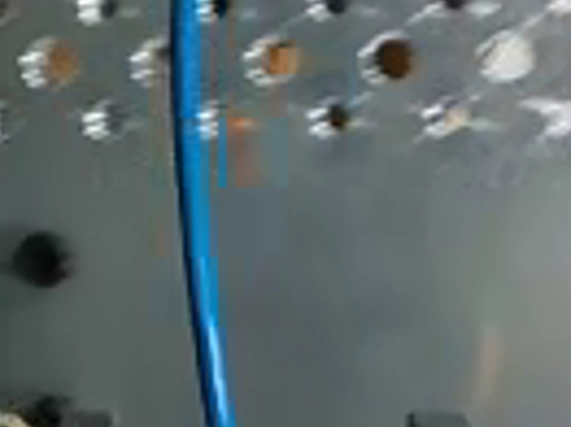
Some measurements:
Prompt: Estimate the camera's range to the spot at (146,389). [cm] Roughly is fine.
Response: 23 centimeters

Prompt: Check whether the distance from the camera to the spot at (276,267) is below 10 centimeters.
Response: No

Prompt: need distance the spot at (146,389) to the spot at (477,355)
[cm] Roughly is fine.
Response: 6 centimeters

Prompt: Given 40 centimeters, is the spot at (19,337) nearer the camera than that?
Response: Yes

